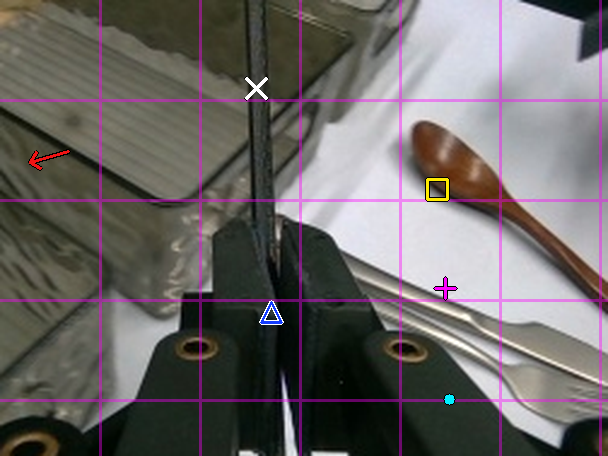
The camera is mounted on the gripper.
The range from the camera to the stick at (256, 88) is 11.5 centimetres.
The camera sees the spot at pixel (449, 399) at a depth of 6.4 centimetres.
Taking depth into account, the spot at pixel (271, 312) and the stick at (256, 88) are 5.8 centimetres apart.
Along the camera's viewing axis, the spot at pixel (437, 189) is 32.6 centimetres out.
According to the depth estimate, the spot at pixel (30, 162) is 19.5 centimetres from the camera.
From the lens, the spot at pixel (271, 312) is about 7.8 centimetres away.
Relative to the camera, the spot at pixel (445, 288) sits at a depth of 27.8 centimetres.
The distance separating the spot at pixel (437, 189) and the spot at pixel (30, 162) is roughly 22.8 centimetres.
